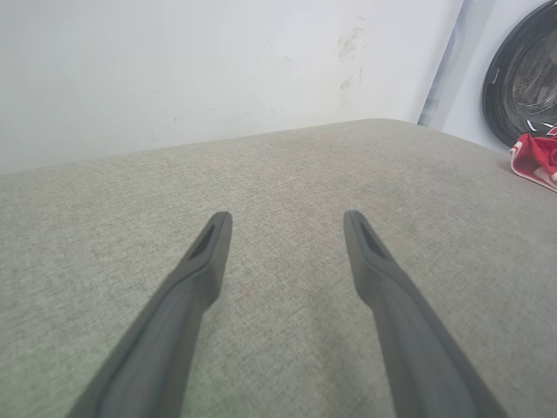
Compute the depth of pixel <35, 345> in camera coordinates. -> 4.3 in
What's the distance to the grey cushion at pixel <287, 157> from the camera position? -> 11.5 in
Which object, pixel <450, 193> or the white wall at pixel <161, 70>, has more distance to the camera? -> the white wall at pixel <161, 70>
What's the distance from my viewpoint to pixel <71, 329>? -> 4.6 in
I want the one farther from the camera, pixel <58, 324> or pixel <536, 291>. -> pixel <536, 291>
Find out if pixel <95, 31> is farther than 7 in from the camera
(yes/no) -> yes
